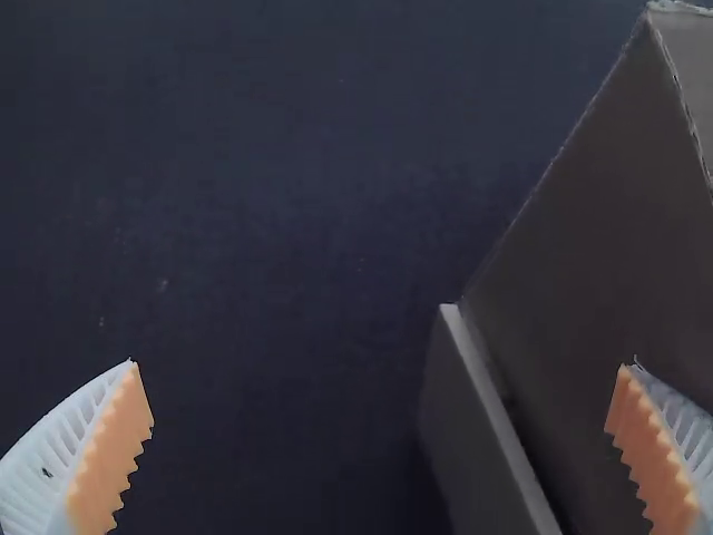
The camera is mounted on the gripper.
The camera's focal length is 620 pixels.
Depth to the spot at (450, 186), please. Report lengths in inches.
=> 12.9 in
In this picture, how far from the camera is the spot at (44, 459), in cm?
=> 9.3 cm
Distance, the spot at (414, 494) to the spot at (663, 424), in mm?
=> 163 mm
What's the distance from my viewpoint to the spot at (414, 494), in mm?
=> 249 mm
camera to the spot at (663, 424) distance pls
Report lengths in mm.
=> 105 mm
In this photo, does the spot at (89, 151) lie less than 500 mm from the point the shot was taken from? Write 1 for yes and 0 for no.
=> 1
